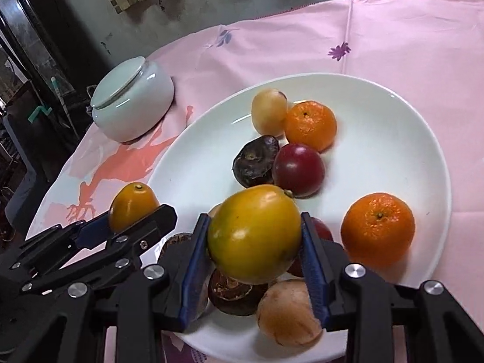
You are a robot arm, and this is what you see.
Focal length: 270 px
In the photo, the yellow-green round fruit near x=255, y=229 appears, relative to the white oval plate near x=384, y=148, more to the left.
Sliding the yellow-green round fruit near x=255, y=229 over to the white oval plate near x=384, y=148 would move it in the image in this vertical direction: up.
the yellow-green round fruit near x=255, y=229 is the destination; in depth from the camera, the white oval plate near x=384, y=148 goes closer
